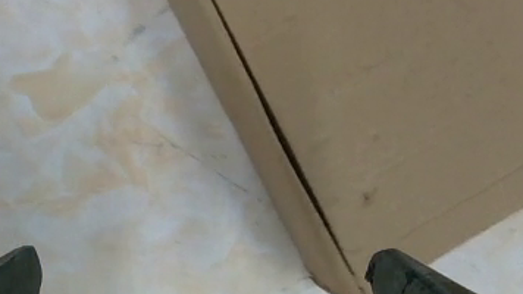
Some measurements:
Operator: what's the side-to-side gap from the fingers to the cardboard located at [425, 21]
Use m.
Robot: 0.09 meters to the right.
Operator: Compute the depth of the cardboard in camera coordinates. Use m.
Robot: 0.23 meters.
